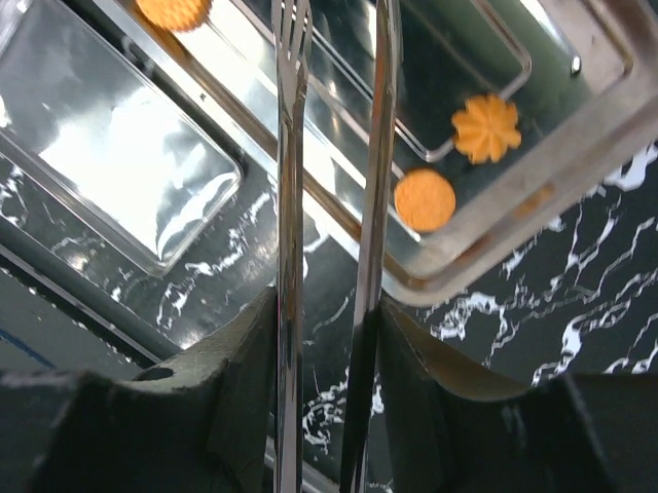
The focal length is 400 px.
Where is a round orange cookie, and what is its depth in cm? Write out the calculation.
Position in the image: (426, 202)
Edge pixels: (403, 178), (446, 222)
Size in pixels = sqrt((446 - 403)^2 + (222 - 178)^2) = 62 px
True size: about 4.4 cm
Depth = focal length * true size / size in pixels = 400 * 4.4 / 62 = 28.4 cm
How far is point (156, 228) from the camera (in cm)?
31.6
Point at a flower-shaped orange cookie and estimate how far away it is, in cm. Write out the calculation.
Position in the image: (485, 127)
Edge pixels: (482, 96), (490, 157)
Size in pixels = sqrt((490 - 482)^2 + (157 - 96)^2) = 62 px
True size: about 4.0 cm
Depth = focal length * true size / size in pixels = 400 * 4.0 / 62 = 25.8 cm
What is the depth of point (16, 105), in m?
0.294
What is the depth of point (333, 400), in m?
0.361
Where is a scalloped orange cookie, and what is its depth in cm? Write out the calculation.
Position in the image: (168, 14)
Edge pixels: (144, 15), (207, 15)
Size in pixels = 207 - 144 = 63 px
True size: about 4.0 cm
Depth = focal length * true size / size in pixels = 400 * 4.0 / 63 = 25.4 cm
